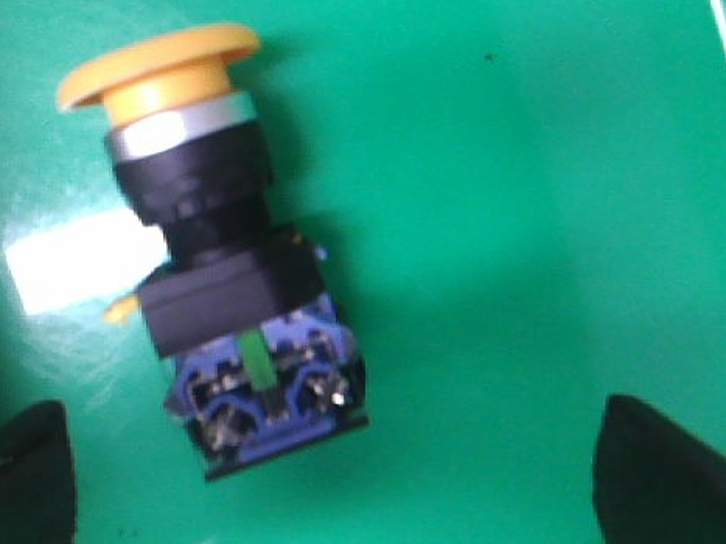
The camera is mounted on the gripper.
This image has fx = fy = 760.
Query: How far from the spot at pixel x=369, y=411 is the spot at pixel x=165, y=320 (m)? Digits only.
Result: 0.058
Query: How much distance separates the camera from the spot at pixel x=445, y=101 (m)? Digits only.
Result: 0.174
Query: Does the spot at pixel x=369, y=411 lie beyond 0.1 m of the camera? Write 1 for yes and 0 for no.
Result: 1
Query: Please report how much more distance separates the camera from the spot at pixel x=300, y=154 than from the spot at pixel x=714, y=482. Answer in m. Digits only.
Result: 0.085
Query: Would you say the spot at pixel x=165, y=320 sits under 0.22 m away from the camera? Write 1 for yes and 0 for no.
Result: 1
